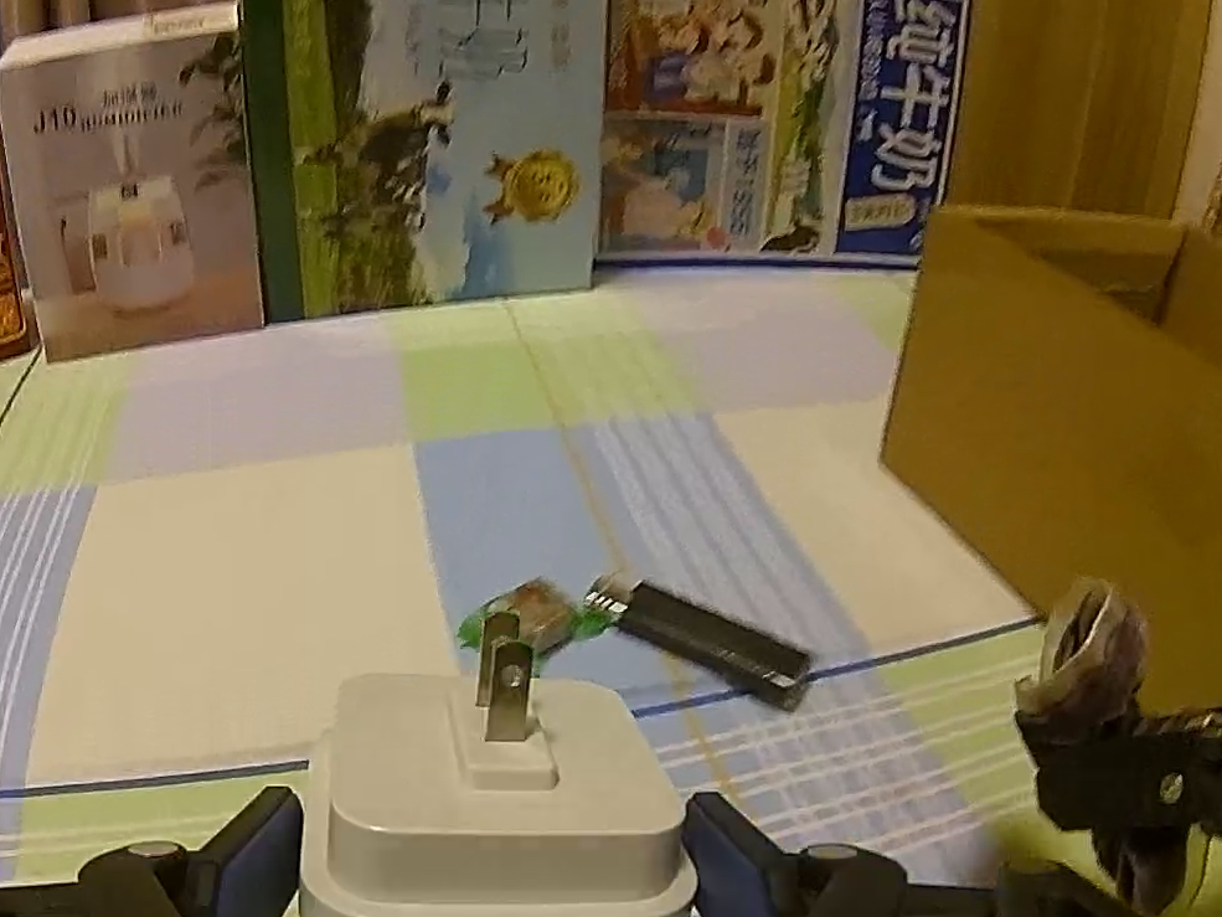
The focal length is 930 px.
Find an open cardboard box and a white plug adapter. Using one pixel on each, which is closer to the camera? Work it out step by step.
Open cardboard box: pixel (1140, 443), depth ≈ 26.0 cm
White plug adapter: pixel (503, 827), depth ≈ 12.7 cm
Comparison: 12.7 < 26.0
Answer: white plug adapter
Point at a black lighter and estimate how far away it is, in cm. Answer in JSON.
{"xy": [707, 642], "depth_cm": 31.2}
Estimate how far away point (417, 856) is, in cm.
12.5
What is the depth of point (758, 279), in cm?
59.7
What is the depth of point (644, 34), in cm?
50.1
